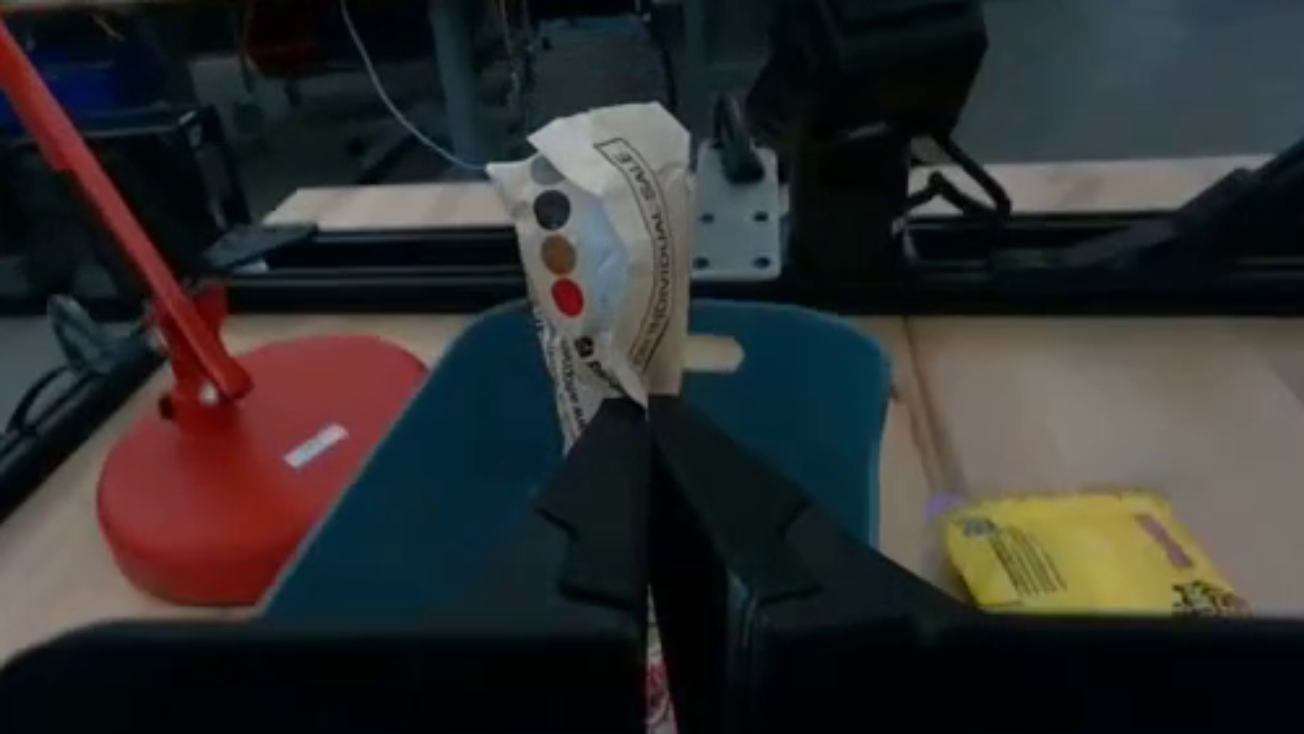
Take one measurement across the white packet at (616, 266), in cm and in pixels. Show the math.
True size ≈ 2.2 cm
Edge pixels: (530, 291), (690, 246)
Size in the image = √((690 - 530)² + (291 - 246)²) = 166 px
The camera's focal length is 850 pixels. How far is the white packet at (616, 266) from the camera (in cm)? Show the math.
Distance = focal length · true size / size in the image = 850 · 2.2 / 166 = 11.3 cm
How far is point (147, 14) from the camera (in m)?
2.744
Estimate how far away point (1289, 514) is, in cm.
28.0
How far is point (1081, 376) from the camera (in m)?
0.354
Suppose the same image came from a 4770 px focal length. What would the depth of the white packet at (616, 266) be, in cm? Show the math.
Distance = focal length · true size / size in the image = 4770 · 2.2 / 166 = 63.2 cm
